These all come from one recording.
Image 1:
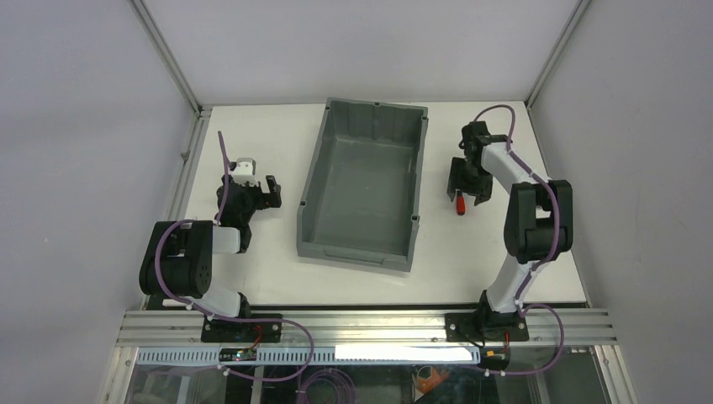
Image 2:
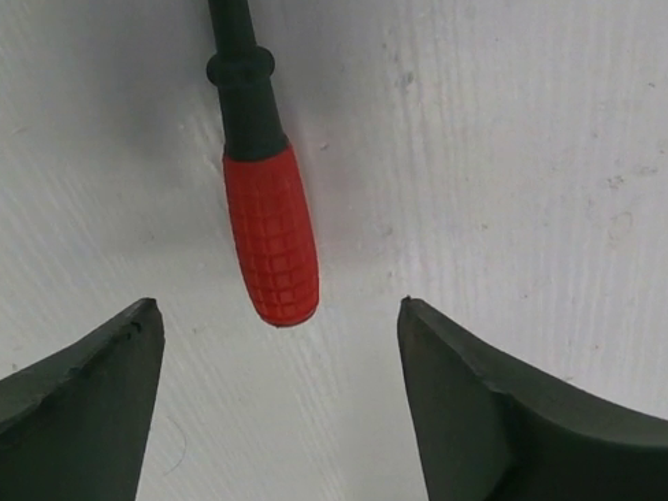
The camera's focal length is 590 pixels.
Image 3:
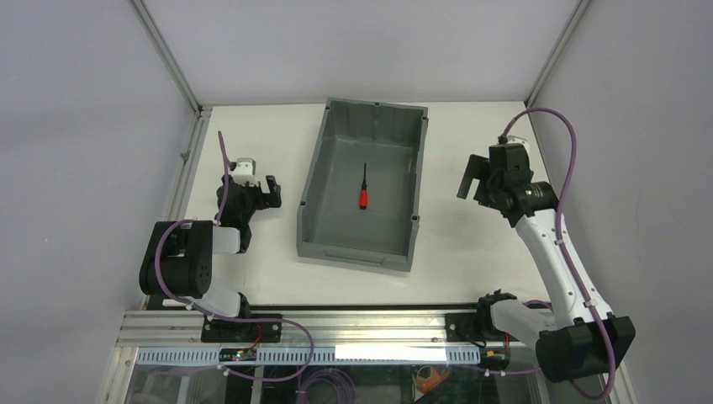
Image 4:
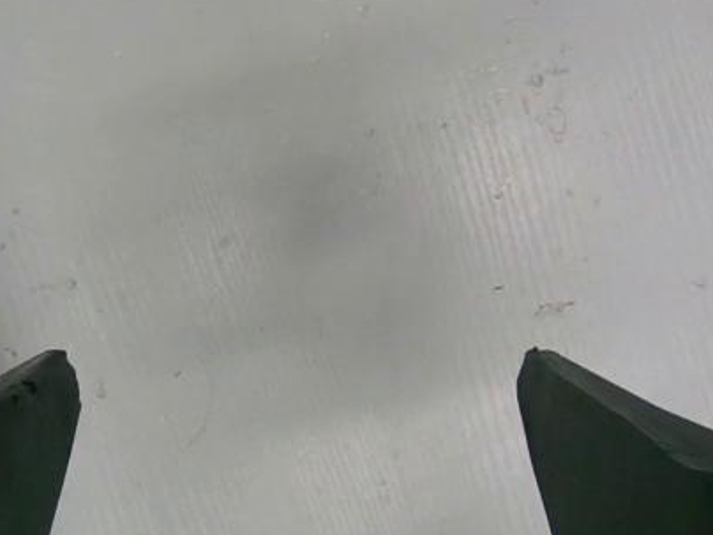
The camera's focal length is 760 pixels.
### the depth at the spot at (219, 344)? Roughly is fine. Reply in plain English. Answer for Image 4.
Depth: 33 centimeters.

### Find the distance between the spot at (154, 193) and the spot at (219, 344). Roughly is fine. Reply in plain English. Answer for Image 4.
I'd say 7 centimeters.

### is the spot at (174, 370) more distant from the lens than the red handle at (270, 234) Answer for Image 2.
yes

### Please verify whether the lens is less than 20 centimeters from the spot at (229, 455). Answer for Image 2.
no

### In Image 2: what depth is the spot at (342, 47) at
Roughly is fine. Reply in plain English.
I'd estimate 15 centimeters.

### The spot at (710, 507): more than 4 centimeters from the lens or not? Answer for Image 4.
yes

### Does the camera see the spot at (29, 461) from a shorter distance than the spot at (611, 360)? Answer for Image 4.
yes

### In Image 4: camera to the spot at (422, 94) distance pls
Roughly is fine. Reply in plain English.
Approximately 31 centimeters.

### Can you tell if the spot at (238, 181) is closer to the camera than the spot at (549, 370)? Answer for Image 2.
yes

